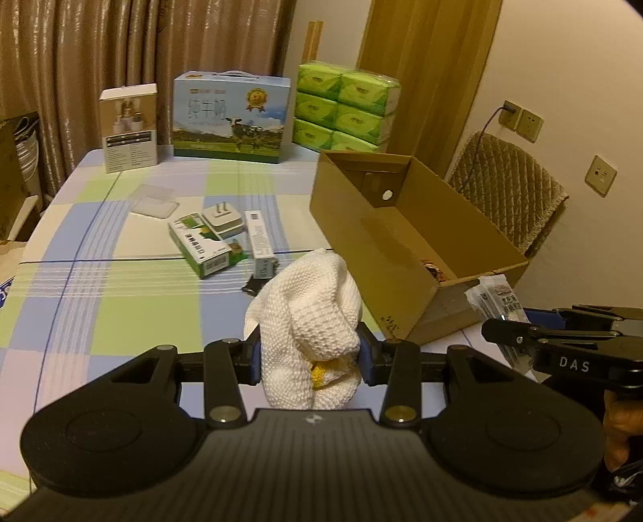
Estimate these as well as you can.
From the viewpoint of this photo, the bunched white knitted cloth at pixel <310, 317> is 118 millimeters away.
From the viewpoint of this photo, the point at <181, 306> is 354 millimeters away.
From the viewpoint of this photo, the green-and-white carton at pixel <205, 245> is 405 millimeters away.
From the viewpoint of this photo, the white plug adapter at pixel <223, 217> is 465 millimeters away.
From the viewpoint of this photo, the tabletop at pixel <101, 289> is 339 millimeters away.
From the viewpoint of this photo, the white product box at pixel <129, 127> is 510 millimeters away.
